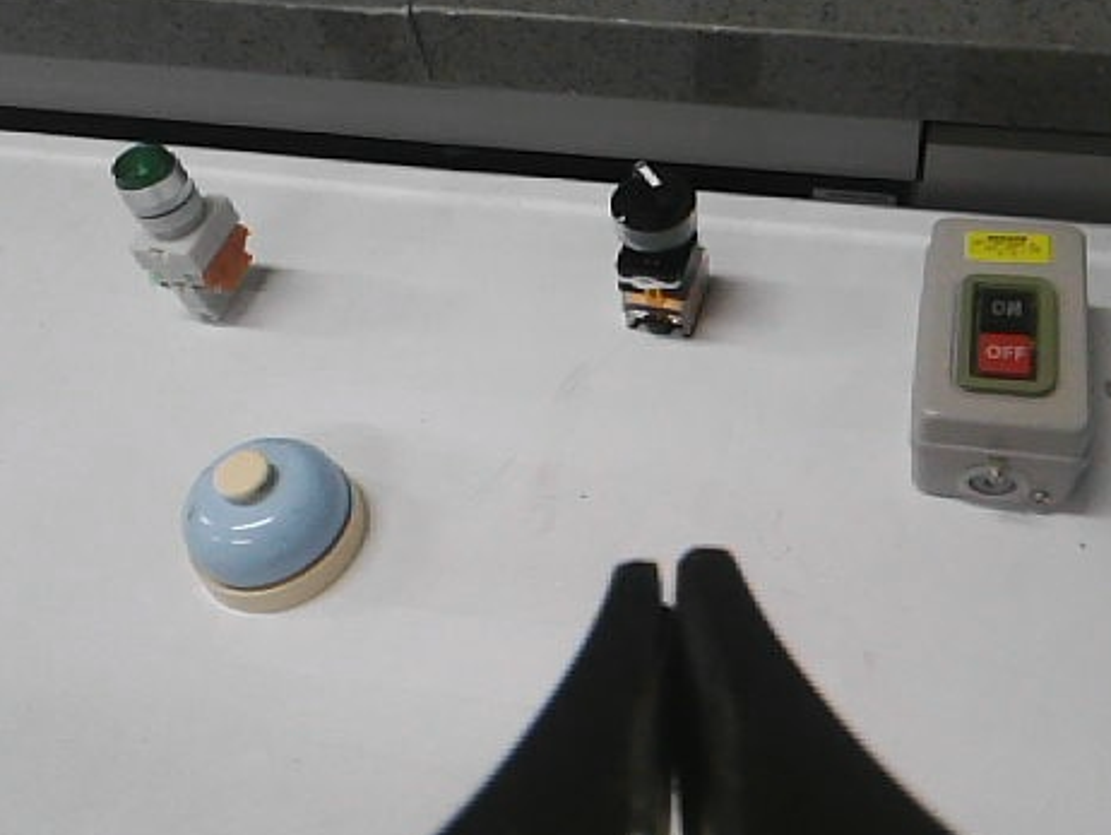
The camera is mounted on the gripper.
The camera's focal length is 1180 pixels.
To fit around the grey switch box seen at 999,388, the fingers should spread 5.7 cm.
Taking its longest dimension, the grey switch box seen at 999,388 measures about 10.8 cm.
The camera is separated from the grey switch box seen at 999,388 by 40.4 cm.
